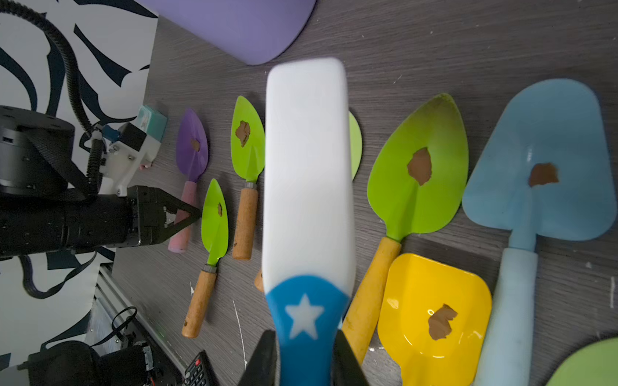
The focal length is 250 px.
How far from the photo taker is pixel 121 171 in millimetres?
310

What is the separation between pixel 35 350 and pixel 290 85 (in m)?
0.827

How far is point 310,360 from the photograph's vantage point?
65mm

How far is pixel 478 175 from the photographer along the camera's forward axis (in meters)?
0.175

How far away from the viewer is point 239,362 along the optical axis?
0.301 meters

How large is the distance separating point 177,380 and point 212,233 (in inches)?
8.46

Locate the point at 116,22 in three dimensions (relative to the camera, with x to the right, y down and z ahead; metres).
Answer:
(-0.410, -0.337, 0.531)

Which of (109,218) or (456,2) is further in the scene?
(109,218)

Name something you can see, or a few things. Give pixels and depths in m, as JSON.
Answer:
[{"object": "white brush", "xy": [307, 161], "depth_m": 0.081}]

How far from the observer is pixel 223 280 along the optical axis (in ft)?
1.109

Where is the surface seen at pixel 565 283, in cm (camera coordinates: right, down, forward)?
(15.6, 5.2, 15.0)

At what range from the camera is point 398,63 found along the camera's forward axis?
229 millimetres

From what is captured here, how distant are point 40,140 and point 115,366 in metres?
0.345

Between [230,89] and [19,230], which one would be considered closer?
[19,230]

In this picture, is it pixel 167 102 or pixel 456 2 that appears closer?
pixel 456 2

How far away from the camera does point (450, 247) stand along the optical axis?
18.8 centimetres

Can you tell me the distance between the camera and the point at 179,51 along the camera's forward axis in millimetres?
480

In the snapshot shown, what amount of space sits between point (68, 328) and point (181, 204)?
0.530m
